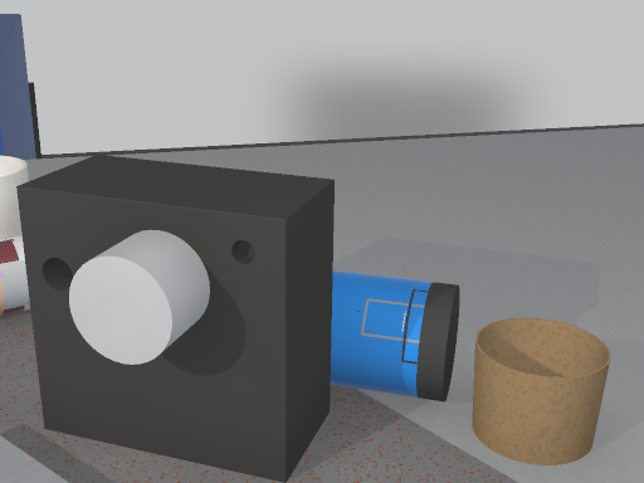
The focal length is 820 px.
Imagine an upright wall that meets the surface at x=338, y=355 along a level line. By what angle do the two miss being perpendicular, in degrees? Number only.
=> 90
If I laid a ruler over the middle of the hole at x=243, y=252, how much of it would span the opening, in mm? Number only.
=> 12
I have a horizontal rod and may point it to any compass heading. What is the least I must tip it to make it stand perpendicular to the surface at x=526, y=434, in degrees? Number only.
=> 3
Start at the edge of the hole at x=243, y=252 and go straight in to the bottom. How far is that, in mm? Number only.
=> 9
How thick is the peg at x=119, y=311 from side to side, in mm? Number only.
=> 52
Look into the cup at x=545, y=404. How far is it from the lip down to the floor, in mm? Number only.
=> 47
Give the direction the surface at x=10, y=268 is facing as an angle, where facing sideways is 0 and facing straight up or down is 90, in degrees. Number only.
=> 31
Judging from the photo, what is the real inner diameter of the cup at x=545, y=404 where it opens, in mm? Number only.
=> 68
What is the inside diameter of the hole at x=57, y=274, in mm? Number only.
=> 18
